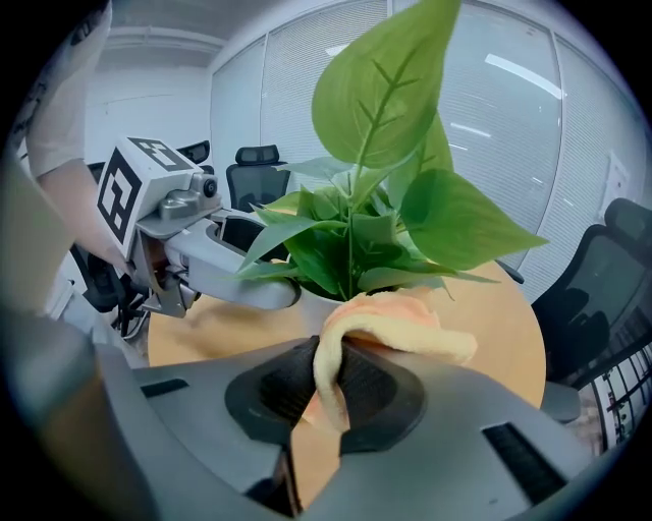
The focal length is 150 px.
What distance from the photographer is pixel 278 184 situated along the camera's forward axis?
1126mm

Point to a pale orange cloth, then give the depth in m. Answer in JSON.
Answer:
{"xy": [392, 330], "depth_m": 0.083}

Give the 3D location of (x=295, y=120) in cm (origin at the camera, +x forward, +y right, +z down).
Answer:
(92.6, -24.8, -107.4)

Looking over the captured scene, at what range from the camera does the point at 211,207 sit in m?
0.13

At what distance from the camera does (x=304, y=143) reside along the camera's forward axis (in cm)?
99.4

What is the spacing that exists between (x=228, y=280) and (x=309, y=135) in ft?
4.16

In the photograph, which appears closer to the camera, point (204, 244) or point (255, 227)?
point (204, 244)

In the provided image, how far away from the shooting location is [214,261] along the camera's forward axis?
0.09 meters

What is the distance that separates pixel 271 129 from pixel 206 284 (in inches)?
60.69

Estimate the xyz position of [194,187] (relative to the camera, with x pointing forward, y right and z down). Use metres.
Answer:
(0.107, -0.123, -0.067)

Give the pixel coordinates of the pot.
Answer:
(318, 300)

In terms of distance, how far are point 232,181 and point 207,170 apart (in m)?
0.24

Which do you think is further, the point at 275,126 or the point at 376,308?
the point at 275,126

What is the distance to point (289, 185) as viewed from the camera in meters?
1.22

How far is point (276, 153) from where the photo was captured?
3.467ft

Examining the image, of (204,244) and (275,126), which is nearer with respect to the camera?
(204,244)

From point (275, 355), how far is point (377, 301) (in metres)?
0.07

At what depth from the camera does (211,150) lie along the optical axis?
1503 millimetres

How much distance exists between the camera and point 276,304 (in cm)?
10.2
